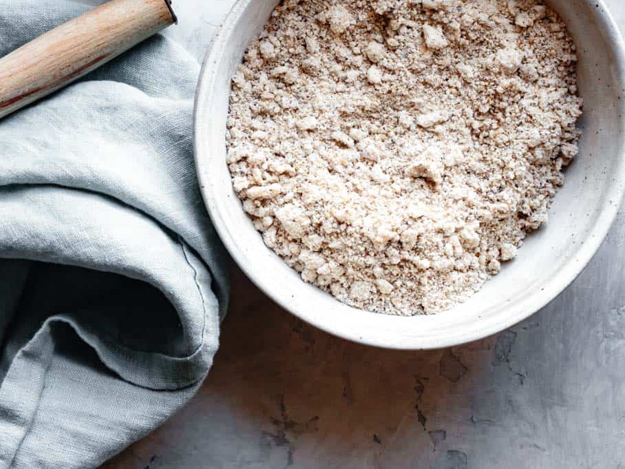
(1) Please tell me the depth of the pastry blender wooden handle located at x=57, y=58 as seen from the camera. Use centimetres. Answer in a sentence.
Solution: The pastry blender wooden handle located at x=57, y=58 lies at roughly 46.4 cm from the camera.
